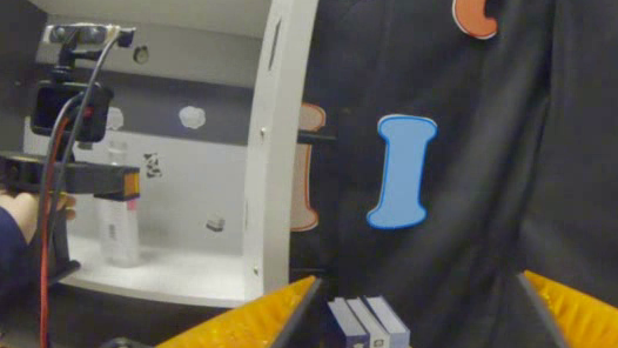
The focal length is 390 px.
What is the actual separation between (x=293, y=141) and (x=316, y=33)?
1.980ft

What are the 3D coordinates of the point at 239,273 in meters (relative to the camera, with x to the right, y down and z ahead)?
(-0.124, 0.188, 0.605)

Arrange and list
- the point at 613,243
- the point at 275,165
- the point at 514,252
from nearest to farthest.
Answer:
the point at 275,165 → the point at 613,243 → the point at 514,252

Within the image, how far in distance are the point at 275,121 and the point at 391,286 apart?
0.778 metres

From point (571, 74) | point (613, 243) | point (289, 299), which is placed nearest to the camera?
point (289, 299)

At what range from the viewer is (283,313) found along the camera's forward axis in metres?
0.133

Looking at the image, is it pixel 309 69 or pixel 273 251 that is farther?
pixel 309 69

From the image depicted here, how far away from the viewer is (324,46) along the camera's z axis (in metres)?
0.729

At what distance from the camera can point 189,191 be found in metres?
0.685

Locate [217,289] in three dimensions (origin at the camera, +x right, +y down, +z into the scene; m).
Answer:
(-0.144, 0.195, 0.528)

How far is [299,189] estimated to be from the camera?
0.786 meters

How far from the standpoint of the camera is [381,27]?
73.8 cm

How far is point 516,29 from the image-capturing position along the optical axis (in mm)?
749

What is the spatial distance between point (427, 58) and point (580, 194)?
50.5cm

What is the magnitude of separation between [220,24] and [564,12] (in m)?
0.863

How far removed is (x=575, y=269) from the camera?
674mm

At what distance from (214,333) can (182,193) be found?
0.604 m

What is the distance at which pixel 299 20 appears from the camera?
0.189 metres

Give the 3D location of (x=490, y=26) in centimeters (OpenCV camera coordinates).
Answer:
(42.4, -40.2, 75.2)

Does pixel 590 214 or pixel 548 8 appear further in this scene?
pixel 548 8

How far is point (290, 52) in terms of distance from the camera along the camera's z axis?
0.191 m

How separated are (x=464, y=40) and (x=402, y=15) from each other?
0.543 feet
